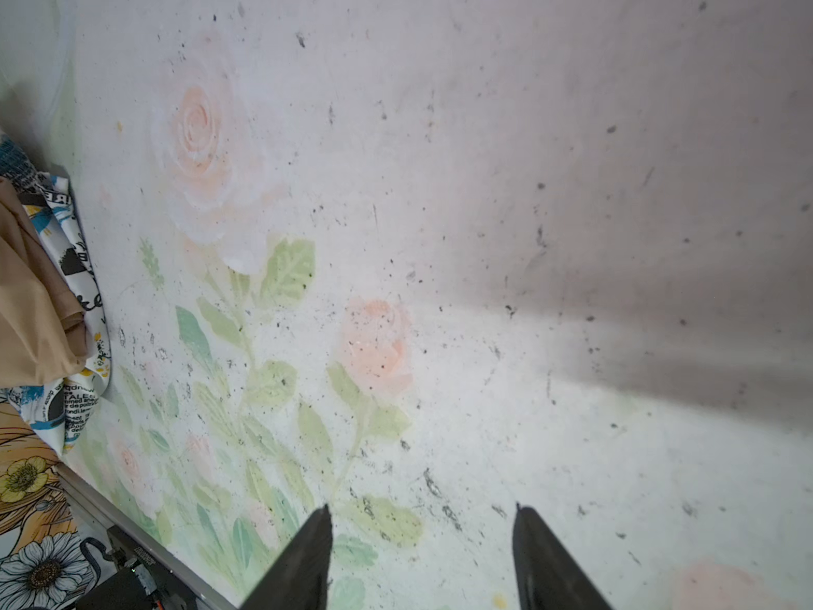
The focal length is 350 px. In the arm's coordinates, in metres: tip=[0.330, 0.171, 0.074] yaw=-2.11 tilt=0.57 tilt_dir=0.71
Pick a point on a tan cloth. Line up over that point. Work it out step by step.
Tan cloth: at (9, 314)
Where the gripper would land: (495, 420)
Gap right in the picture ≈ -0.378 m
Gap up in the picture ≈ 0.006 m
Picture right, in the arm's axes = (cos(yaw), sin(yaw)) = (cos(-2.11), sin(-2.11)) = (-0.513, -0.858)
Picture up, in the arm's axes = (-sin(yaw), cos(yaw)) = (0.858, -0.513)
Move = gap right × picture right + gap up × picture up = -0.378 × (-0.513, -0.858) + 0.006 × (0.858, -0.513) = (0.199, 0.321) m
New position = tip + move = (0.330, 0.171) + (0.199, 0.321) = (0.529, 0.492) m
Distance to move = √(0.199² + 0.321²) = 0.378 m
Lined up already (within 0.02 m)? 0.378 ≥ 0.02, so no
